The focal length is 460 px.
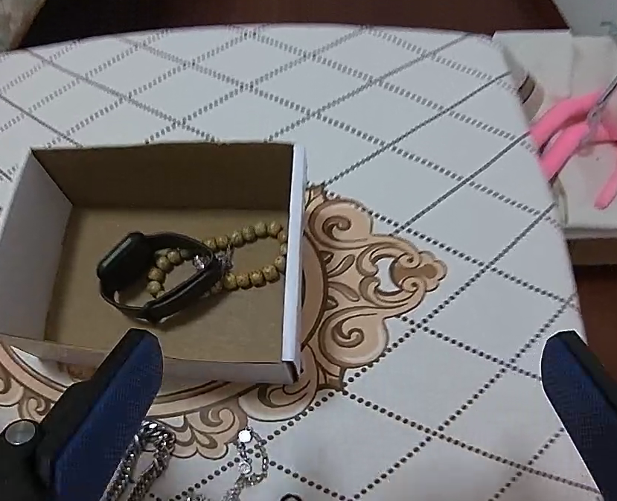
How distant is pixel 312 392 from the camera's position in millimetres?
254

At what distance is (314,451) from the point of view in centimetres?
24.0

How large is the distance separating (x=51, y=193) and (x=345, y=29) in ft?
0.925

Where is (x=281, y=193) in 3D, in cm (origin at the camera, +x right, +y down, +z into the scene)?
(-1.7, -3.5, 28.3)

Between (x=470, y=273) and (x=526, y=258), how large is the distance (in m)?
0.043

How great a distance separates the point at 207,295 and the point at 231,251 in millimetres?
32

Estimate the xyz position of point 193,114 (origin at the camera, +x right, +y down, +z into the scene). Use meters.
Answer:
(-0.090, -0.103, 0.337)

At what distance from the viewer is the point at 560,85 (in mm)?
664

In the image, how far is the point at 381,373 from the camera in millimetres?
258

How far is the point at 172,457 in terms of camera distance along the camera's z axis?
9.39 inches

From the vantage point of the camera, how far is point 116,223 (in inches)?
11.72

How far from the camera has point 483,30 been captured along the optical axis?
1.007 metres

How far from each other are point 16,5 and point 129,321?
49.6 centimetres

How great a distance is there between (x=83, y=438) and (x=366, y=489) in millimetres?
201

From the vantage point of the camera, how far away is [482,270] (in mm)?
282

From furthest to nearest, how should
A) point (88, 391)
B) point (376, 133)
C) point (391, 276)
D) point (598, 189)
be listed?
1. point (598, 189)
2. point (376, 133)
3. point (391, 276)
4. point (88, 391)

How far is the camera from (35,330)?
9.99 inches

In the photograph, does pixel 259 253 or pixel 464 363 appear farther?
pixel 259 253

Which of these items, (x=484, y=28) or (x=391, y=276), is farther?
(x=484, y=28)

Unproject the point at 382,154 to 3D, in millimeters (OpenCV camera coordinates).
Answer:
(53, -68, 319)

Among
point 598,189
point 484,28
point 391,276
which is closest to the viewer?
point 391,276

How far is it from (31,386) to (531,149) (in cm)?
39.9

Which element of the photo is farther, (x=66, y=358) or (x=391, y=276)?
(x=391, y=276)
